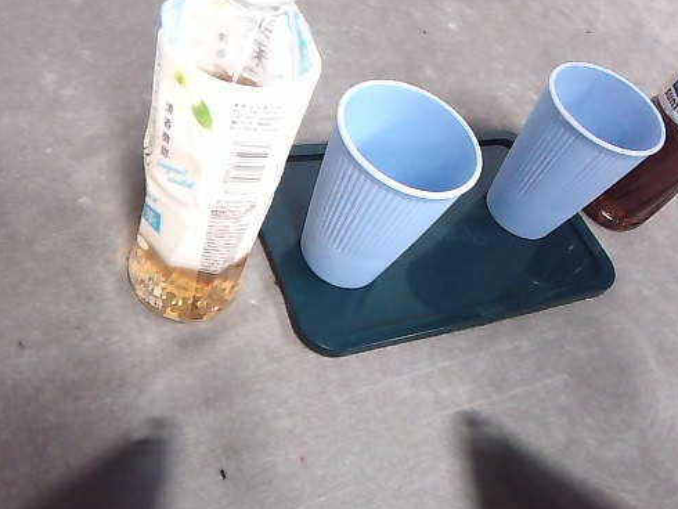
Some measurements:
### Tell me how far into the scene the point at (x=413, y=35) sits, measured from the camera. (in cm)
It's roughly 59.5 centimetres from the lens.

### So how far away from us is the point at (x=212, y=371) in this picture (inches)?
13.4 inches.

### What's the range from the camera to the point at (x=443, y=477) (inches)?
About 13.8 inches from the camera.

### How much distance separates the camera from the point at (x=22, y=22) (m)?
Maybe 0.441 metres.

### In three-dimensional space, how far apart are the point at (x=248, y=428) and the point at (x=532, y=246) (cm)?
It's about 26.3 centimetres.

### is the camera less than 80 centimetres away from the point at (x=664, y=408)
Yes

